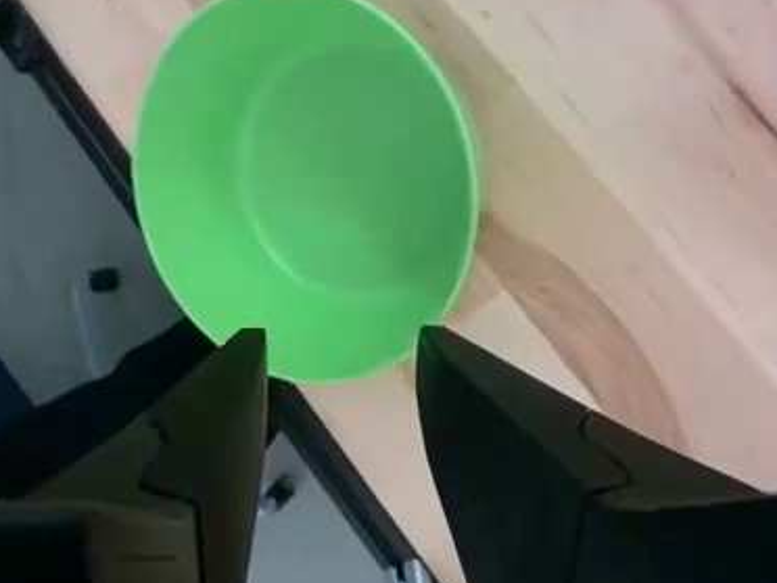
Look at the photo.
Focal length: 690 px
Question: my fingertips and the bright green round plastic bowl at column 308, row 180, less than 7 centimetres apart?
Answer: No.

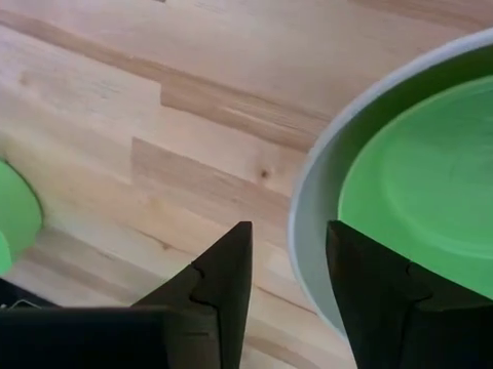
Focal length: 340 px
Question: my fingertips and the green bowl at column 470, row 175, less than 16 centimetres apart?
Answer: Yes.

